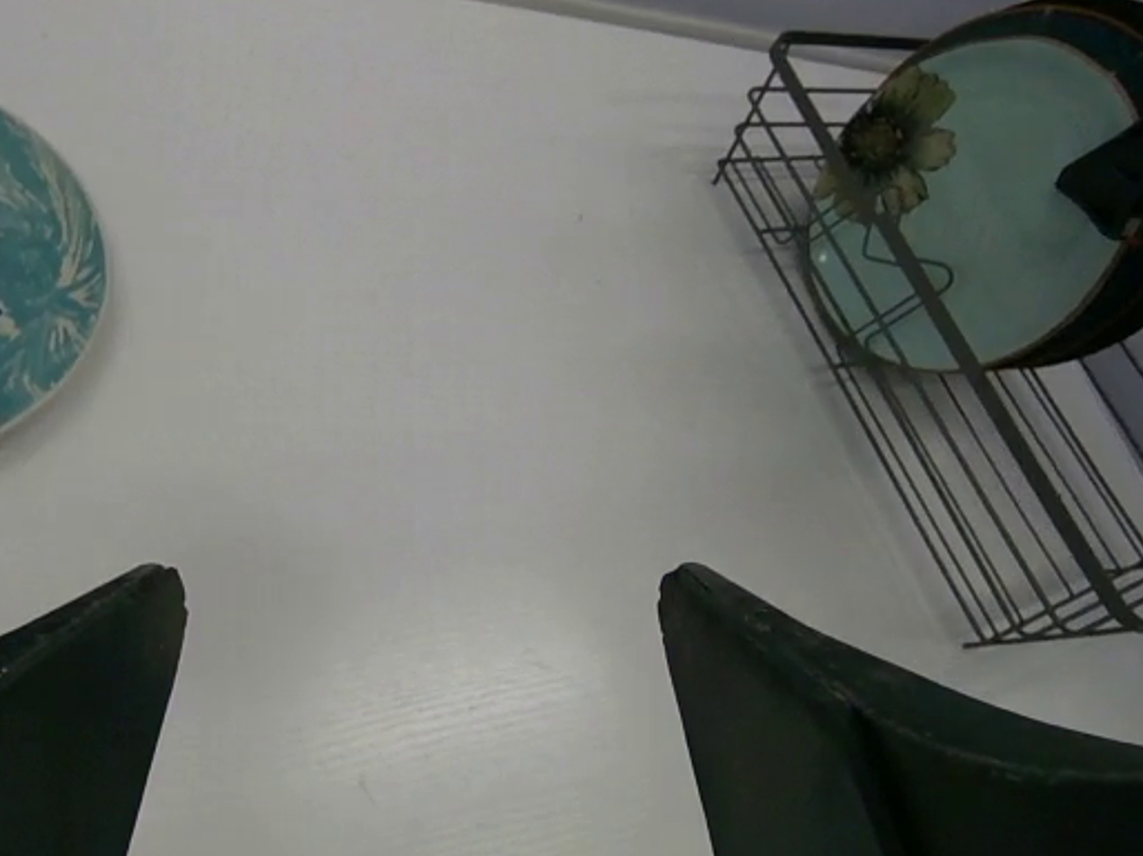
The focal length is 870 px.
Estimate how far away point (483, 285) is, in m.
0.50
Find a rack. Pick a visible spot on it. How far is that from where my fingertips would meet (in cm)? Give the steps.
Where the fingertips would meet: at (421, 574), depth ≈ 14.9 cm
Rack: at (1035, 539), depth ≈ 58.9 cm
Forward = object depth - fingertip depth = 58.9 - 14.9 = 44.0 cm
Right of the fingertips ≈ 40.2 cm
Down from the fingertips ≈ 2.5 cm
Distance = sqrt(forward^2 + right^2 + down^2) = sqrt(44.0^2 + 40.2^2 + 2.5^2) = 59.7 cm
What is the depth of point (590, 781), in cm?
40.4
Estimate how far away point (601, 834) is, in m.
0.40
